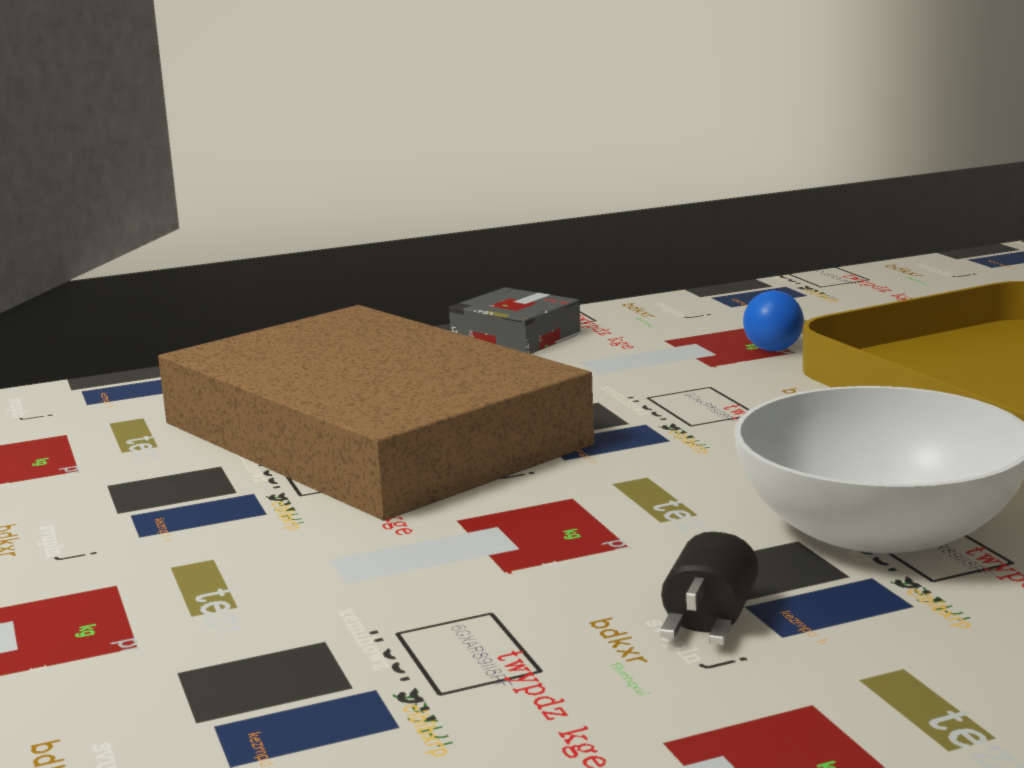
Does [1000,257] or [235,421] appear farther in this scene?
[1000,257]

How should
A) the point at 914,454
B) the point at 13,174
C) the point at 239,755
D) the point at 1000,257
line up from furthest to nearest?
the point at 13,174 > the point at 1000,257 > the point at 914,454 > the point at 239,755

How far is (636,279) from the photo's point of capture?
16.454 ft

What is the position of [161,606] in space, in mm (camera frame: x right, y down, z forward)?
(-169, 108, 741)

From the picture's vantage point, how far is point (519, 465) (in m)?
0.888

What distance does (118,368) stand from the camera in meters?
4.315

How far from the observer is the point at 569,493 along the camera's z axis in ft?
2.806

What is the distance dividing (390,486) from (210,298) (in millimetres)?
4309

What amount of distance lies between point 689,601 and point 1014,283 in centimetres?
56.5

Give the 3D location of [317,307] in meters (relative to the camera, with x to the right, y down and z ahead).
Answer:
(-0.616, -0.242, 4.854)

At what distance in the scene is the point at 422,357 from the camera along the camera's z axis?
3.129 feet

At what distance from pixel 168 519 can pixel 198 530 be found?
0.086ft

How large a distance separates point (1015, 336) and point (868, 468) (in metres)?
0.313

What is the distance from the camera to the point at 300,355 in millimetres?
970

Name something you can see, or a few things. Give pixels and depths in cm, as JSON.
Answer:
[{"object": "box", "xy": [517, 319], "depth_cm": 110.3}, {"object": "ball", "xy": [773, 320], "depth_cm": 106.8}]

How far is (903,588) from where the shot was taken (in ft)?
2.378

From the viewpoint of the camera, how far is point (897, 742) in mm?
598

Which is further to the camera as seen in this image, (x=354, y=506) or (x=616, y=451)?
(x=616, y=451)
